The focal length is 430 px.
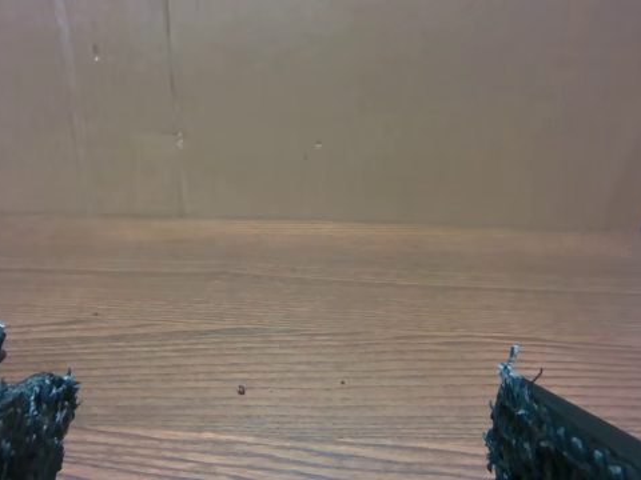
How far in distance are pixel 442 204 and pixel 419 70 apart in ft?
0.612

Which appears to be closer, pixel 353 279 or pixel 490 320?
pixel 490 320

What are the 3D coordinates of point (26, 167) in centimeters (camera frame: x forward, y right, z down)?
(59.4, -42.8, -10.6)

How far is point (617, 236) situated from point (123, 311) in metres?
0.642

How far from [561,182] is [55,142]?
2.313 feet

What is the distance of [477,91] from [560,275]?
246 millimetres

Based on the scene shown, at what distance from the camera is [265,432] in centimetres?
30.1

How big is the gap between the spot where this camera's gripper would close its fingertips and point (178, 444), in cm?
23.6

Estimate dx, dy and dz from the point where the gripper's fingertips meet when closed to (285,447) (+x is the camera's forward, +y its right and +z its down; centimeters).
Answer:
(19.7, -1.6, 10.6)

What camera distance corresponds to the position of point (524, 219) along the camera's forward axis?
639mm

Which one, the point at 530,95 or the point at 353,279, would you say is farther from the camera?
the point at 530,95

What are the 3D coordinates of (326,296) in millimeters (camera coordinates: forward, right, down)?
(459, 6, 60)

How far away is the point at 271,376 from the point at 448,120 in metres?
0.407

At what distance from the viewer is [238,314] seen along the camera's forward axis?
1.385 feet

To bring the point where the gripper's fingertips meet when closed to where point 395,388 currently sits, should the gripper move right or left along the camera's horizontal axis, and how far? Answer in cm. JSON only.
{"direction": "right", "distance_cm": 6.7}

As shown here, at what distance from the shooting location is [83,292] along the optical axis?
441mm

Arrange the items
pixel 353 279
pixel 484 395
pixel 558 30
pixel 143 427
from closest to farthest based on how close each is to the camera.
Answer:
pixel 143 427 → pixel 484 395 → pixel 353 279 → pixel 558 30

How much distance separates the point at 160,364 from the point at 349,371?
0.515 ft

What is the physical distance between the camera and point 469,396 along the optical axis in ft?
1.124

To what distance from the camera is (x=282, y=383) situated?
1.131ft

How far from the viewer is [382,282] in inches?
19.29

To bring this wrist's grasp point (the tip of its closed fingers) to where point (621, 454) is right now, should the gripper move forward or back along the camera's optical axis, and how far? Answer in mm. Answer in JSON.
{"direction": "back", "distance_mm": 28}

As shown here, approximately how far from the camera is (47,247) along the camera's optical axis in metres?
0.526

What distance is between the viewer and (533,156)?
1.971 ft

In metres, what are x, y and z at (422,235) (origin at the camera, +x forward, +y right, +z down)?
(0.604, 0.138, -0.006)

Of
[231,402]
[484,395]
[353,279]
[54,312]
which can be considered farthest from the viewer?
[353,279]

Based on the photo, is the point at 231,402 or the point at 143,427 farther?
the point at 231,402
